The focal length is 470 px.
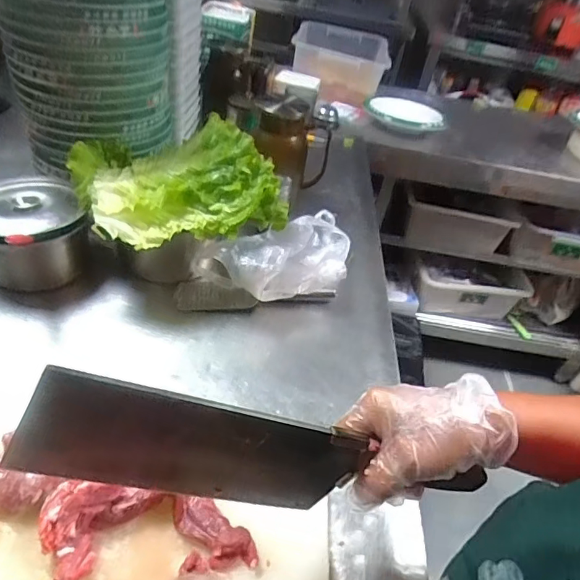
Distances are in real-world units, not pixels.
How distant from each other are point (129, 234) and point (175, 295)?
0.374 ft

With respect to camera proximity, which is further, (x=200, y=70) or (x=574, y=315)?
(x=574, y=315)

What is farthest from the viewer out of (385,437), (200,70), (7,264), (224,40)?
(224,40)

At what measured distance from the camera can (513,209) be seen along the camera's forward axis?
59.87 inches

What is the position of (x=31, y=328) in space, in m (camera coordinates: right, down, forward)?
(-0.317, 0.047, 0.580)

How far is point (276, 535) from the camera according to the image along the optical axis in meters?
0.41

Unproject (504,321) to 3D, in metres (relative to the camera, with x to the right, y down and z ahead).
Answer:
(0.792, 0.115, 1.748)

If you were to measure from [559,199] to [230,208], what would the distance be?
1406 millimetres

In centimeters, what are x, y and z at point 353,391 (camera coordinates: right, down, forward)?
(7.3, 11.8, 54.9)

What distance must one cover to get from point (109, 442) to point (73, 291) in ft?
1.41

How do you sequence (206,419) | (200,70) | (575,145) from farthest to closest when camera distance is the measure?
(575,145)
(200,70)
(206,419)

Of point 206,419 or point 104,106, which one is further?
point 104,106

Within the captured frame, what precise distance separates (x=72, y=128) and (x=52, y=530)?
53.1 centimetres

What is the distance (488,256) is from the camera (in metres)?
1.58

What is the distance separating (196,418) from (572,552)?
19.2 cm

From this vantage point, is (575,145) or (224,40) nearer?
(224,40)

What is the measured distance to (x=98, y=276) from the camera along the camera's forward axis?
66.1 cm

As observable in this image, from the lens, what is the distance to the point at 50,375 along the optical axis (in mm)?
230

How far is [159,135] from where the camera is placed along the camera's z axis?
74.9 cm

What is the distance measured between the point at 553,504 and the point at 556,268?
1604 mm

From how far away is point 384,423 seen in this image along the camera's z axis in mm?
310

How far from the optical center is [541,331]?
5.800 ft

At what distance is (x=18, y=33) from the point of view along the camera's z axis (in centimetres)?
64.8
